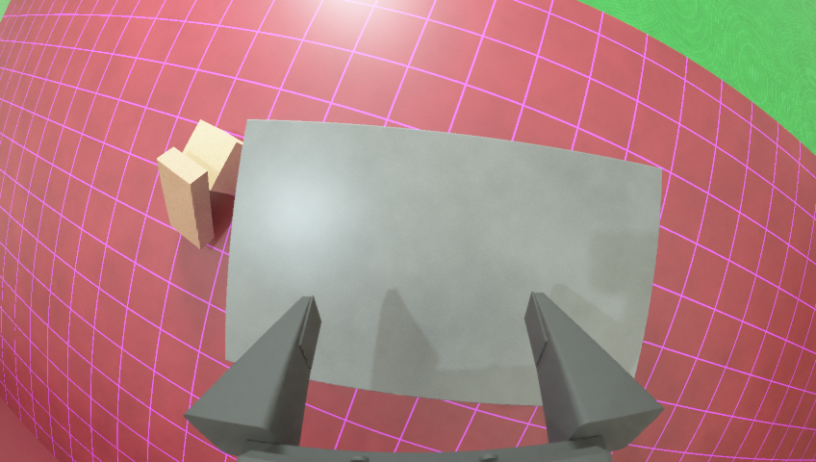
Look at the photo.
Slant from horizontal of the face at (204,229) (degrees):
90
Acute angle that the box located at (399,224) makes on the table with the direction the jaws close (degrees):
8
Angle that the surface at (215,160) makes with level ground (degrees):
0
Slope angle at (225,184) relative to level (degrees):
90
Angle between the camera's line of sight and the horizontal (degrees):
87
